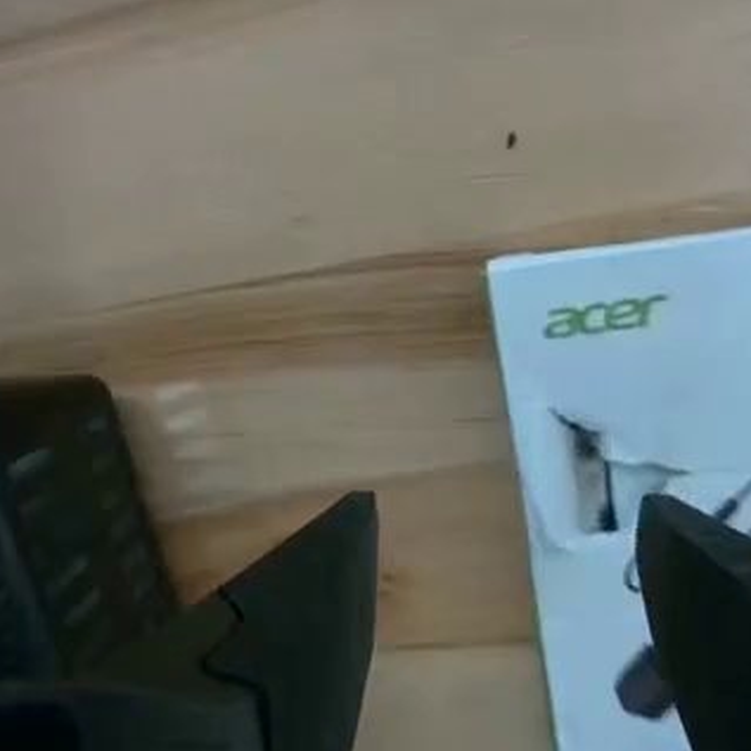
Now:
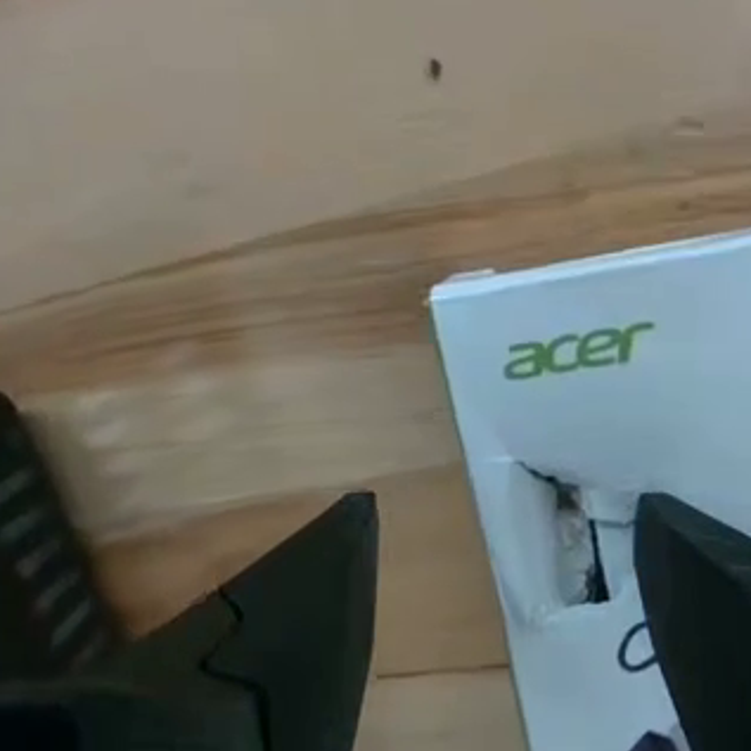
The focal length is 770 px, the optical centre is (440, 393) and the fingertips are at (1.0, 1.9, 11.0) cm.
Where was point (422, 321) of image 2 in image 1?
[477, 336]
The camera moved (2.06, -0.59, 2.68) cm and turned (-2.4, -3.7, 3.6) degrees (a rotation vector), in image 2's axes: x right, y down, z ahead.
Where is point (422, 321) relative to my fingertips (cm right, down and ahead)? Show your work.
In image 1: (477, 336)
Lens distortion: small
Without the rotation = (477, 336) rotated by (2.4, 3.7, -3.6) degrees = (523, 299)
Shift in x = 523 − 422 = 101 px
Pixels from centre = 523 − 440 = 83 px
Depth = (focal length × move right − pixels from centre × move ahead) ÷ shift = (770 × 2.06 − 83 × 2.68) ÷ 101 = (1586.2 − 222.44) ÷ 101 = 1363.76 ÷ 101 = 13.5 cm
Right of the camera = (x − centre x) × depth ÷ focal length = (422 − 440) × 13.5 ÷ 770 = -0.3 cm
Down from the camera = (y − centre y) × depth ÷ focal length = (321 − 393) × 13.5 ÷ 770 = -1.3 cm
Offset = (right, down, depth) − fingertips = (-0.3, -1.3, 13.5) − (1.0, 1.9, 11.0) = (-1.3, -3.2, 2.5) cm
Between the fingers? no
